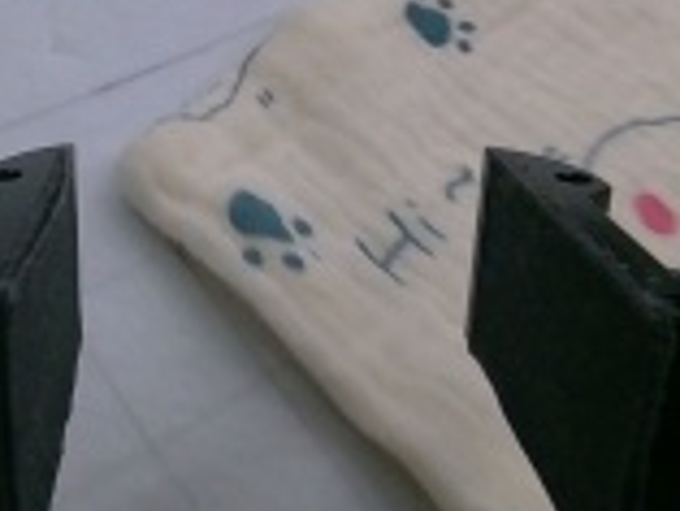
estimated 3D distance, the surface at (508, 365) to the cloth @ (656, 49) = 0.122 m
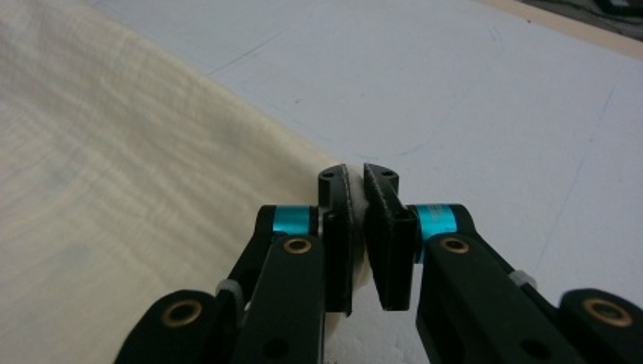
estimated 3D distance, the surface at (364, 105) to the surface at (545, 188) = 0.103 m
